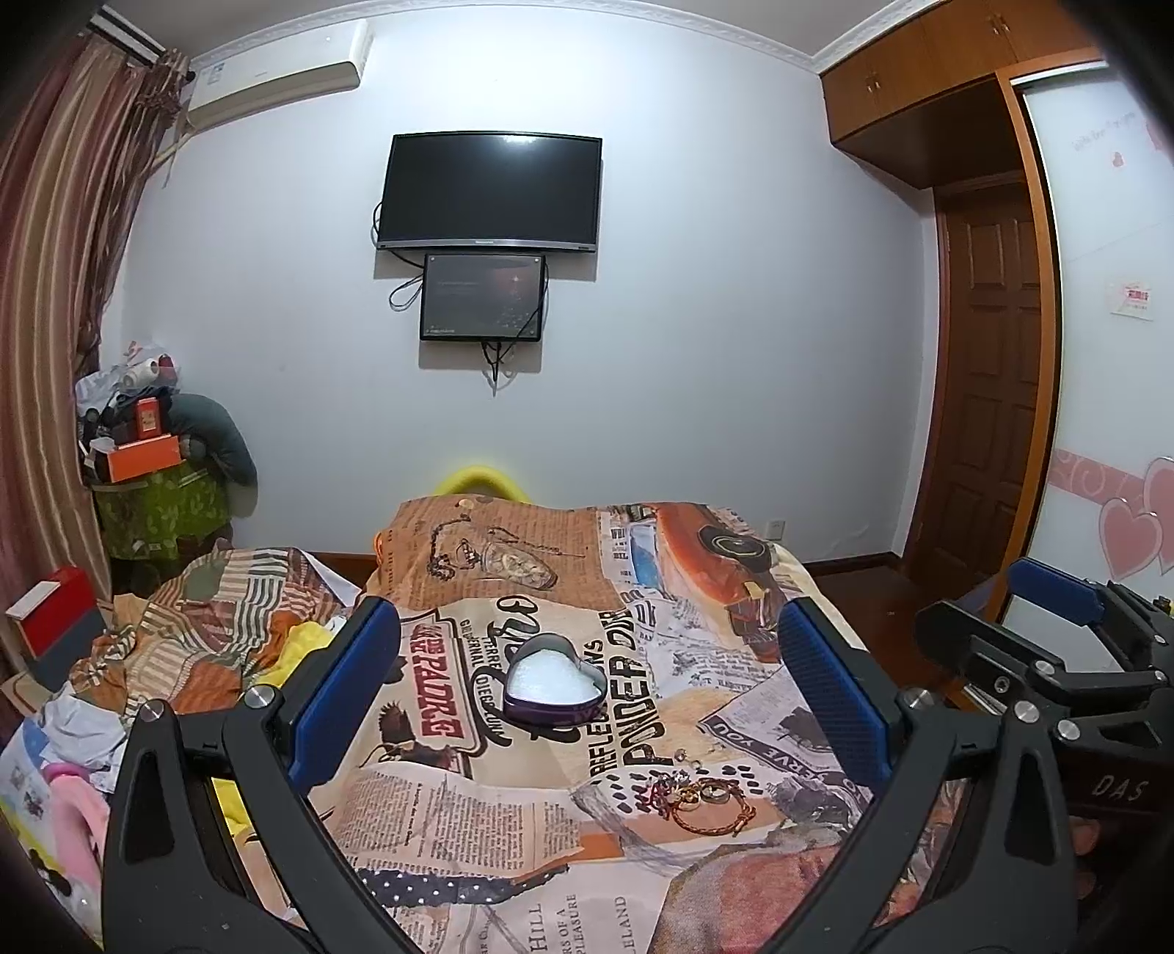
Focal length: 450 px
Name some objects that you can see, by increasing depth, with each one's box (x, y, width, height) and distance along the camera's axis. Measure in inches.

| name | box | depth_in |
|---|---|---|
| purple heart-shaped box | [503, 633, 105, 94] | 15.6 |
| black flat-screen television | [378, 132, 224, 120] | 50.1 |
| small black monitor | [420, 253, 124, 89] | 52.3 |

